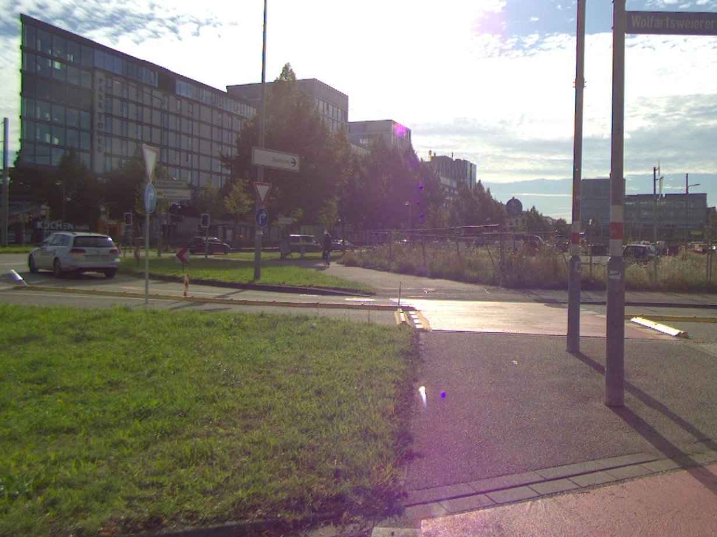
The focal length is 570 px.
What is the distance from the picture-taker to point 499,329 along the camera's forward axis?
28.9 ft

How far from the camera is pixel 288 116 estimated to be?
1706 inches

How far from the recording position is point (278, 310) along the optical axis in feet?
33.9

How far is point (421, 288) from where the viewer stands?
1660 cm

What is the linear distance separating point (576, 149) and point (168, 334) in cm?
571

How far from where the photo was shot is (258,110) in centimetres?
4553

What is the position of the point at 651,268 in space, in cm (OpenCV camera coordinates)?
(888, 0, 1651)

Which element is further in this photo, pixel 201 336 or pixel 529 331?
pixel 529 331

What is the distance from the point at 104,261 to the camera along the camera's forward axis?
63.4 feet

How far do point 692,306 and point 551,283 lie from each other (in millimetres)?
4738

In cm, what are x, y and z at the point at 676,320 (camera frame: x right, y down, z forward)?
(590, 94, 1008)

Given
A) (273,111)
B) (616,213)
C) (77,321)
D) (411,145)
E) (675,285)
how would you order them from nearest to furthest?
(616,213) → (77,321) → (675,285) → (273,111) → (411,145)

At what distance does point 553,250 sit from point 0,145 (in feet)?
127

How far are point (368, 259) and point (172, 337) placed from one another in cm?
2228

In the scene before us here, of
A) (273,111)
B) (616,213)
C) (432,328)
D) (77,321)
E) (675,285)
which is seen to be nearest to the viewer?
(616,213)

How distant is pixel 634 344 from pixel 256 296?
26.4 feet

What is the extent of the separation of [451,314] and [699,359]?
4.49 metres

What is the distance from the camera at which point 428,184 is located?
71.6m

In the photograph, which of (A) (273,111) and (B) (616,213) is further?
(A) (273,111)

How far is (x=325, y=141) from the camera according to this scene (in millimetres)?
44872

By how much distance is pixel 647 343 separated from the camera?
25.2 ft

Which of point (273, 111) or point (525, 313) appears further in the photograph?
point (273, 111)

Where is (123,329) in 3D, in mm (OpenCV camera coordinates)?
(-2976, 736, 7770)
